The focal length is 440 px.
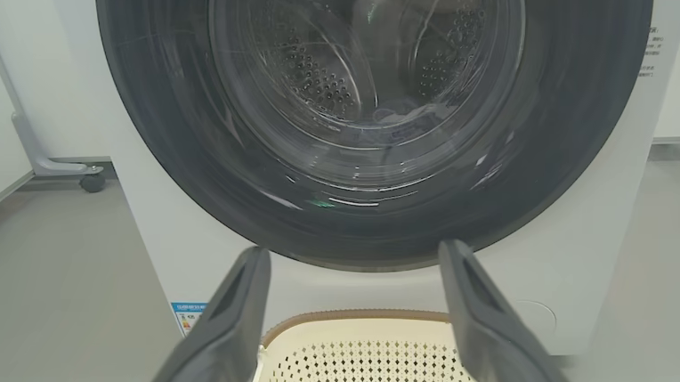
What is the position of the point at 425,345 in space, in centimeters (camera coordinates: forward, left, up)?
(55.7, -11.2, -20.1)

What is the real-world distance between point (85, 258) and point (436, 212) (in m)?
0.784

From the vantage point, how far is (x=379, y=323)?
1.815 ft

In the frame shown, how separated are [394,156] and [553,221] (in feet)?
0.642

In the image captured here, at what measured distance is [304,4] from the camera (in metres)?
0.453

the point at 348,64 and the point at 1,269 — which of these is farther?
the point at 1,269

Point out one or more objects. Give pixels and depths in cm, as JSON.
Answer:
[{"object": "perforated steel drum", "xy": [309, 69], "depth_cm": 48.6}]

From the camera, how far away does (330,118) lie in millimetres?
504

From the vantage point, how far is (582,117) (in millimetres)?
403

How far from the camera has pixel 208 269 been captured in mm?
569

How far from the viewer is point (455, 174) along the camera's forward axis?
0.469 meters

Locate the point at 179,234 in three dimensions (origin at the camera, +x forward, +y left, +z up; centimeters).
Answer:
(54.7, 19.9, -5.6)

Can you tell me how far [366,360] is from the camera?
0.575m

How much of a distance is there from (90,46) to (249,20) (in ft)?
0.536

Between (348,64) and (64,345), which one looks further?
(64,345)

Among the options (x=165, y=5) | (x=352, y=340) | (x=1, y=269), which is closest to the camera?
(x=165, y=5)

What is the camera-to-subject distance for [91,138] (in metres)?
1.173

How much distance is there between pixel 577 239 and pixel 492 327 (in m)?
0.491
